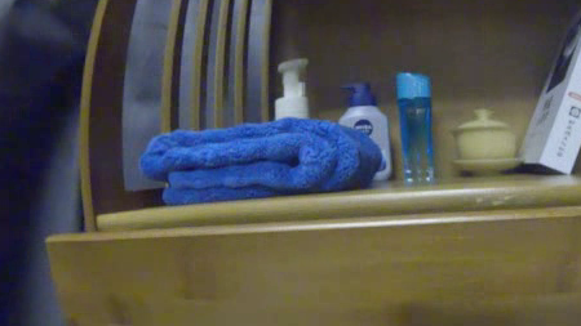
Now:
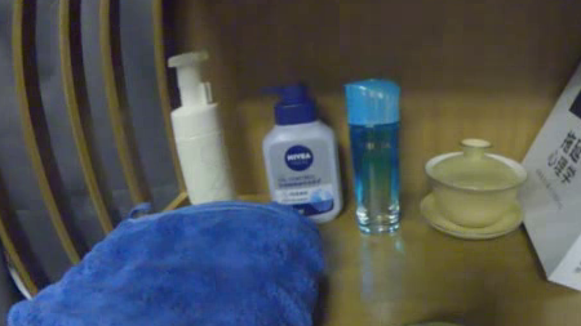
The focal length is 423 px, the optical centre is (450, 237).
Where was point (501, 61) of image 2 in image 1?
[496, 74]
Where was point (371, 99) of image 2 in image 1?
[411, 81]
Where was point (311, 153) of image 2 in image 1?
[372, 126]
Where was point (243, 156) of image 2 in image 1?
hidden
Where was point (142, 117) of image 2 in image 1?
[253, 104]
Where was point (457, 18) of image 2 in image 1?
[464, 50]
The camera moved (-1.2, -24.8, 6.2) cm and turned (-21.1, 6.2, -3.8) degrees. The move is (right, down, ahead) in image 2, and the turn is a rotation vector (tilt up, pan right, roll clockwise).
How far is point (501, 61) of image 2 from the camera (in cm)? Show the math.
Match in image 1: (496, 74)
Lens distortion: too large to triangulate
Depth ≈ 35.7 cm
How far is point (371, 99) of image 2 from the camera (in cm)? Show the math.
Match in image 1: (411, 81)
Lens distortion: too large to triangulate
Depth ≈ 27.8 cm
